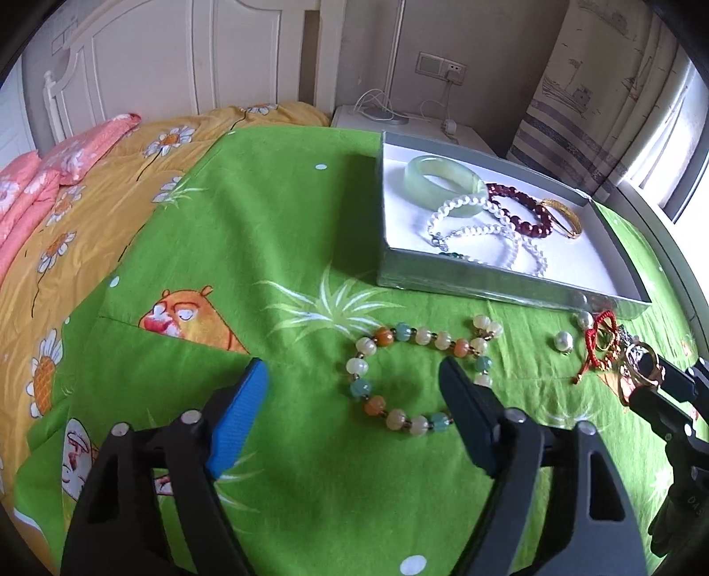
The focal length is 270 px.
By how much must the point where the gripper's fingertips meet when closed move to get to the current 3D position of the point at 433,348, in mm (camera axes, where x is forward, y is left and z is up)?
(11, -43, 4)

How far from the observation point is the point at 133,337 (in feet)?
0.401

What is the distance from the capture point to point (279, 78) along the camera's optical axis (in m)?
0.694

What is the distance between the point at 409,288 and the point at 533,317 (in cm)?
9.6

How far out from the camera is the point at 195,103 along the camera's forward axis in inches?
28.13

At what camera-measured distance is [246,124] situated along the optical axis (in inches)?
25.09

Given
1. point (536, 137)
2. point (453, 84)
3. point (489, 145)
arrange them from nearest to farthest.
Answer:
1. point (536, 137)
2. point (453, 84)
3. point (489, 145)

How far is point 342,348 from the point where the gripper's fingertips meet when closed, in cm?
1.0

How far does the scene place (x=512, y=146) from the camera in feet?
2.179

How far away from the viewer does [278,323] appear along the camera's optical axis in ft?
0.458

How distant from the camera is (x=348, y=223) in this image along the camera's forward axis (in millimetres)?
192

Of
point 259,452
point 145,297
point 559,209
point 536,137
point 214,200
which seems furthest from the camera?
point 536,137

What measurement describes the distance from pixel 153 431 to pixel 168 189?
60.0 centimetres

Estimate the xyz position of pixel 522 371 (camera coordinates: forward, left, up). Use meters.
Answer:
(0.137, -0.101, -0.048)

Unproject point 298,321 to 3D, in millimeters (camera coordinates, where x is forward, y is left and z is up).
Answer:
(142, 29, -15)

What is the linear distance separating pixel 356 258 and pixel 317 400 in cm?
9.2

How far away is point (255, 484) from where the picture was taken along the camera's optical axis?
93mm

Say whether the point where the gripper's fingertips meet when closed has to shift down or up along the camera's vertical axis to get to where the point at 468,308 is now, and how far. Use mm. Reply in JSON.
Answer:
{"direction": "up", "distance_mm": 25}

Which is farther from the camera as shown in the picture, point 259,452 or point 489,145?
point 489,145

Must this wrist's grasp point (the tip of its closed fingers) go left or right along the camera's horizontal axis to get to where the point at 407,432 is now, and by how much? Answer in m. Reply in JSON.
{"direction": "right", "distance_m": 0.026}

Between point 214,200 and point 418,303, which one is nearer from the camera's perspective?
point 418,303

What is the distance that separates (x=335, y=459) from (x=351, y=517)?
0.029 meters

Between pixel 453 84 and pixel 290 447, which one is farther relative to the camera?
pixel 453 84

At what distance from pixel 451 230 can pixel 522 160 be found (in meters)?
0.709

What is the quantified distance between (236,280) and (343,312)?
66 mm

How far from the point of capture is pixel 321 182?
0.725 feet

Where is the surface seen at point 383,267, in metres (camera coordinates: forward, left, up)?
(0.147, -0.016, 0.013)
